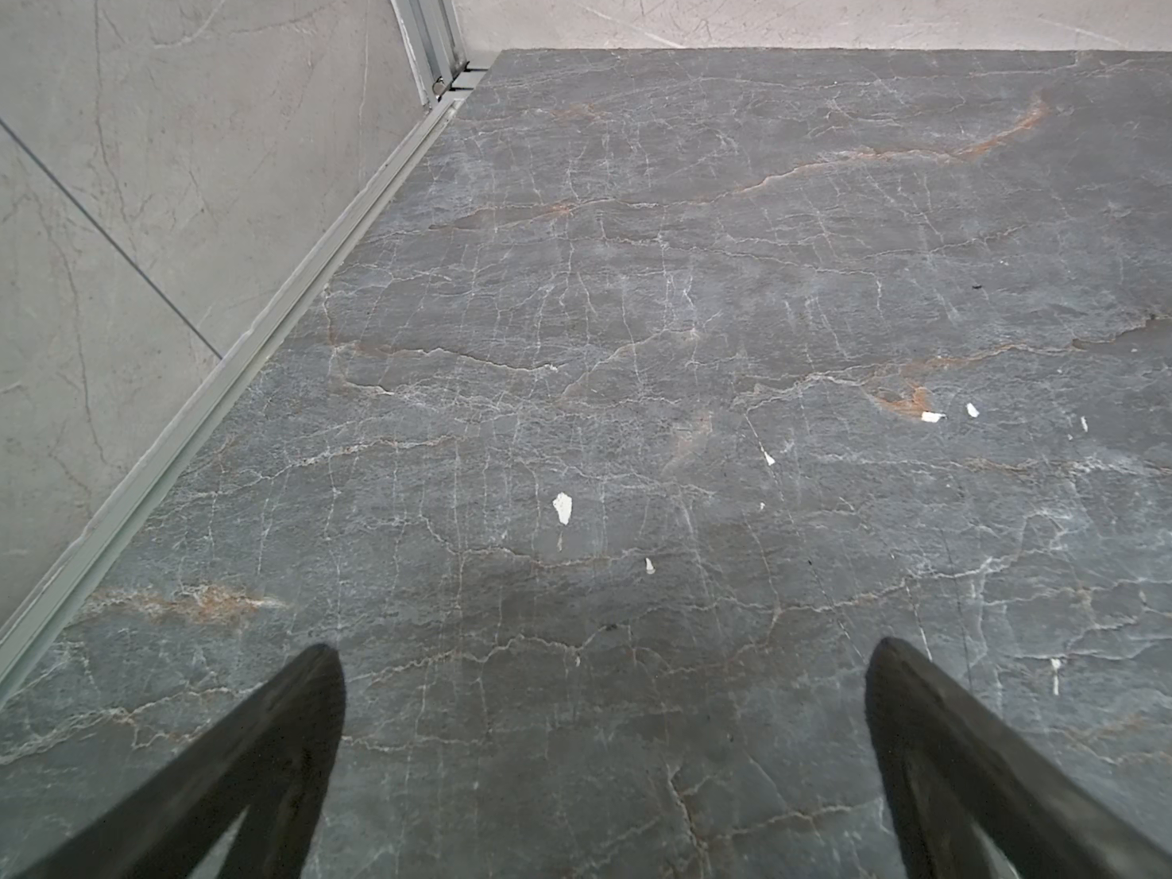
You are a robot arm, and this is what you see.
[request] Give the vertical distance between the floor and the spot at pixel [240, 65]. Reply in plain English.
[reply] It's 2.4 in up.
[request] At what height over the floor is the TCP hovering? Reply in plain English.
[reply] I'd estimate 2.3 in.
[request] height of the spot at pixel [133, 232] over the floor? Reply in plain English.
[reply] Its height is 1.3 in.
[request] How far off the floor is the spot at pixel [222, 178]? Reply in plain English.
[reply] Its height is 1.0 in.
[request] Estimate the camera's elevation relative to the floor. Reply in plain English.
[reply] The camera is at 6.4 in.
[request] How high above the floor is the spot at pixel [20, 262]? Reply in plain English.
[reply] Its height is 1.9 in.
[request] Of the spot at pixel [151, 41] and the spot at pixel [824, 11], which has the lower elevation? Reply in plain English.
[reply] The spot at pixel [824, 11] is lower.
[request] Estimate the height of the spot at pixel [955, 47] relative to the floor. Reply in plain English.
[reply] Its height is 0.0 in.
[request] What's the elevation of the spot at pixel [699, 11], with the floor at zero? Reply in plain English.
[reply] Its height is 0.8 in.
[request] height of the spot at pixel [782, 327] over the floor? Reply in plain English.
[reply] Its height is 0.0 in.
